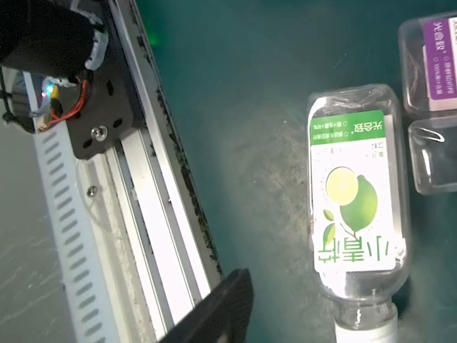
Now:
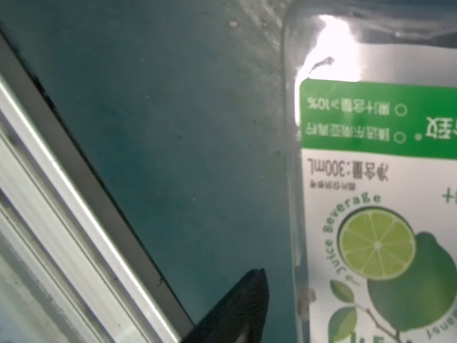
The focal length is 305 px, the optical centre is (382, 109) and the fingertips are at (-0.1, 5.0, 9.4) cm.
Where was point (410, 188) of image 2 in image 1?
[352, 155]
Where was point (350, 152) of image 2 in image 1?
[329, 144]
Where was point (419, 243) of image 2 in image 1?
[358, 181]
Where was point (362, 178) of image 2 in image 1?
[334, 154]
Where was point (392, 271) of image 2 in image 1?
[349, 198]
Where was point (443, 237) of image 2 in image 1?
[367, 176]
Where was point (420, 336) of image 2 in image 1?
[365, 233]
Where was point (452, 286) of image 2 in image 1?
[375, 201]
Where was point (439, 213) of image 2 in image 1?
[365, 163]
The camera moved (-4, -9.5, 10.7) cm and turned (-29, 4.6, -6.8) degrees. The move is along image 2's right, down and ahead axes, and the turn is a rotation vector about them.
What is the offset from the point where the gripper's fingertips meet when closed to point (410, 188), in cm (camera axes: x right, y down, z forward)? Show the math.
In image 1: (352, 155)
Lens distortion: small
Without the rotation = (352, 155) rotated by (29, -4.6, 6.8) degrees = (328, -11)
Shift in y = -11 - 188 = -199 px
Pixels from centre = -11 - 109 = -120 px
Depth = (focal length × move down - pixels from centre × move ahead) / shift = (305 × (-9.5) - (-120) × 10.7) / (-199) = (-2897.5 - (-1284)) / (-199) = -1613.5 / (-199) = 8.1 cm
Right of the camera = (x - centre x) × depth / focal length = (410 - 382) × 8.1 / 305 = 0.7 cm
Down from the camera = (y - centre y) × depth / focal length = (188 - 109) × 8.1 / 305 = 2.1 cm
Offset = (right, down, depth) - fingertips = (0.7, 2.1, 8.1) - (-0.1, 5.0, 9.4) = (0.8, -2.9, -1.3) cm
Between the fingers? no
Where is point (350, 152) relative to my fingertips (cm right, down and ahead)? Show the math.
In image 1: (329, 144)
Lens distortion: small
Without the rotation = (329, 144) rotated by (29, -4.6, 6.8) degrees = (303, -27)
Shift in y = -27 - 152 = -179 px
Pixels from centre = -27 - 109 = -136 px
Depth = (focal length × move down - pixels from centre × move ahead) / shift = (305 × (-9.5) - (-136) × 10.7) / (-179) = (-2897.5 - (-1455.2)) / (-179) = -1442.3 / (-179) = 8.1 cm
Right of the camera = (x - centre x) × depth / focal length = (350 - 382) × 8.1 / 305 = -0.8 cm
Down from the camera = (y - centre y) × depth / focal length = (152 - 109) × 8.1 / 305 = 1.1 cm
Offset = (right, down, depth) - fingertips = (-0.8, 1.1, 8.1) - (-0.1, 5.0, 9.4) = (-0.7, -3.9, -1.3) cm
Between the fingers? no
